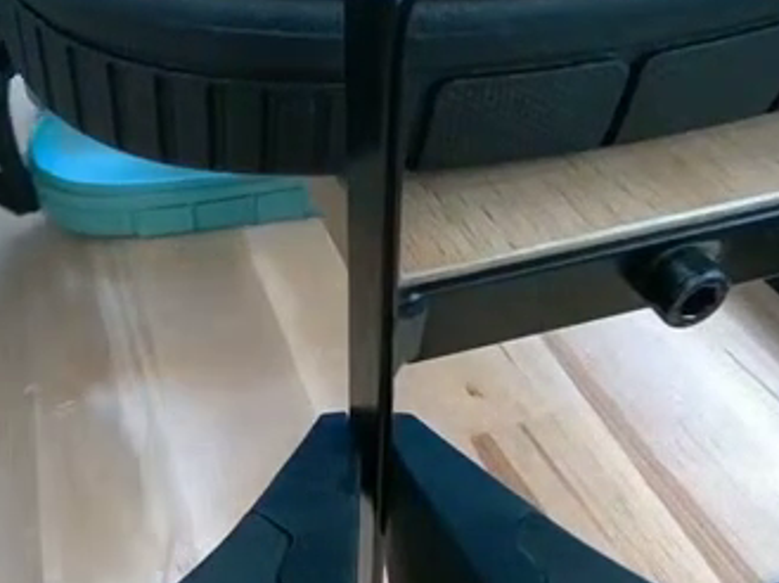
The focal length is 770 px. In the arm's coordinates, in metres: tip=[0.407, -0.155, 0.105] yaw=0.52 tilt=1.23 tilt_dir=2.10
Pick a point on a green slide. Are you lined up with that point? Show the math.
Green slide: at (152, 190)
Going straight down, the gripper lands: below the image
Error right in the image ≈ -0.074 m
Error up in the image ≈ 0.204 m
Image right, in the arm's axes = (cos(yaw), sin(yaw)) = (cos(0.52), sin(0.52)) = (0.868, 0.497)
Image up, in the arm's axes = (-sin(yaw), cos(yaw)) = (-0.497, 0.868)
Move = error right × image right + error up × image up = -0.074 × (0.868, 0.497) + 0.204 × (-0.497, 0.868) = (-0.166, 0.140) m
Target = tip + move = (0.407, -0.155) + (-0.166, 0.140) = (0.241, -0.015) m
Length of the move = √((-0.166)² + 0.140²) = 0.217 m
Lined up (within 0.02 m)? 0.217 ≥ 0.02, so no
